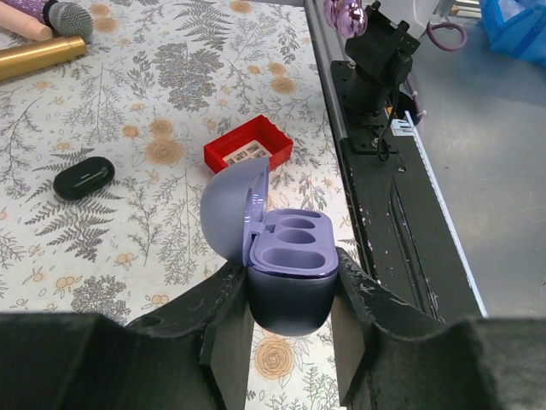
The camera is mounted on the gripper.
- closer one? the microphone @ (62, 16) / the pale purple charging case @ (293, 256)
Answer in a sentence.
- Between the microphone @ (62, 16) and the pale purple charging case @ (293, 256), the one more in the foreground is the pale purple charging case.
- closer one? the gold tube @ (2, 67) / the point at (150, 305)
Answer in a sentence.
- Between the gold tube @ (2, 67) and the point at (150, 305), the one more in the foreground is the point at (150, 305).
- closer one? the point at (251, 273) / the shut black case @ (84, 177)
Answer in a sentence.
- Between the point at (251, 273) and the shut black case @ (84, 177), the one more in the foreground is the point at (251, 273).
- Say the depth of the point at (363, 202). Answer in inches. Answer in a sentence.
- The estimated depth of the point at (363, 202) from the camera is 19.0 in.
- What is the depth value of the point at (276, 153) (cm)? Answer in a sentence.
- The range from the camera to the point at (276, 153) is 46.8 cm.
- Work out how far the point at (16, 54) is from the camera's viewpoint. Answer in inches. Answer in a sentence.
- The point at (16, 54) appears at a camera distance of 20.0 in.
